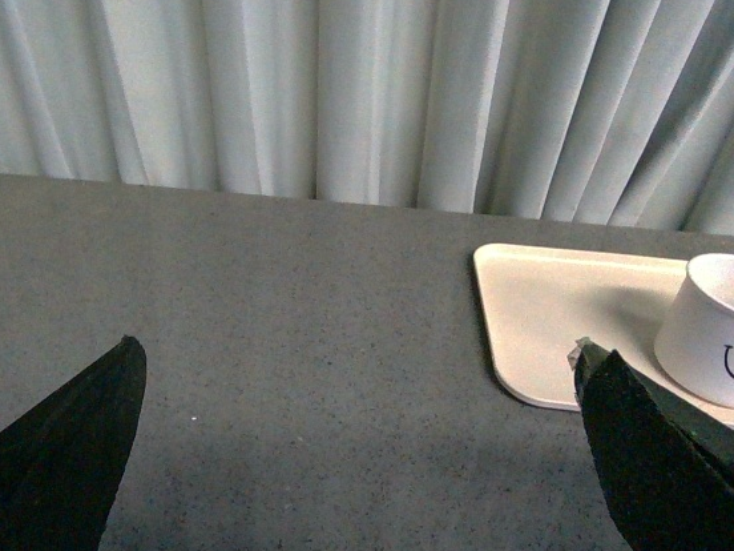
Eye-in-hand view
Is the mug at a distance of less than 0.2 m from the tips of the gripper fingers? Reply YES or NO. NO
